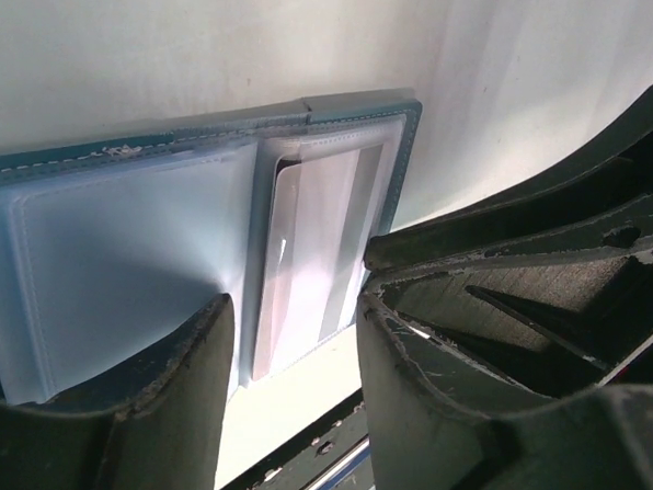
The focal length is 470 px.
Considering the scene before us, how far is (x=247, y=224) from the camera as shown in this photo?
0.460 feet

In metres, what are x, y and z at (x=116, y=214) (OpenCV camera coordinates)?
(-0.049, -0.007, 0.106)

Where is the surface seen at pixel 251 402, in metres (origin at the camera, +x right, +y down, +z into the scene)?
(-0.032, 0.067, 0.198)

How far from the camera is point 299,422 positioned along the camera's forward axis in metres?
0.238

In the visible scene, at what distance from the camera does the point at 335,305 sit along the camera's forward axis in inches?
7.74

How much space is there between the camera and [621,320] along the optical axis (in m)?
0.158

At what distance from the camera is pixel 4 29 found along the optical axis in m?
0.081

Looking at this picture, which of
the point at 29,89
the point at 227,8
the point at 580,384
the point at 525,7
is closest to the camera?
the point at 29,89

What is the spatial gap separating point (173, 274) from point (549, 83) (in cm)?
23.2

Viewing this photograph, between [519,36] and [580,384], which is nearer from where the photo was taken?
[580,384]

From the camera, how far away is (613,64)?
0.322 m

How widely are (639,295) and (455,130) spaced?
3.88 inches

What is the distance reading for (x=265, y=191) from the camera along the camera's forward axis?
0.138 metres

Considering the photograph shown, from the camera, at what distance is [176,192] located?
0.116 metres

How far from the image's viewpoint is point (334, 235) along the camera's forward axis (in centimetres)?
17.2

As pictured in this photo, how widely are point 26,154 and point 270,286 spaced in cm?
8.6

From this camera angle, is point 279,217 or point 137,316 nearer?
point 137,316

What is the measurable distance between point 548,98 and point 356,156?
0.550 ft

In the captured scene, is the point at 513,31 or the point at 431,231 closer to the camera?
the point at 431,231

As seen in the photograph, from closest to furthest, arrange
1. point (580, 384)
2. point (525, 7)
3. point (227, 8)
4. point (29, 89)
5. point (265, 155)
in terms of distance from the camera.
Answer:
point (29, 89) → point (227, 8) → point (265, 155) → point (580, 384) → point (525, 7)

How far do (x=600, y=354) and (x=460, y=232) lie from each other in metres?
0.061

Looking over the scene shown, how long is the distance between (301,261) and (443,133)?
0.090 metres

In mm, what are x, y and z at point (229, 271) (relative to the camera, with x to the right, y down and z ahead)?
(-30, 8, 144)
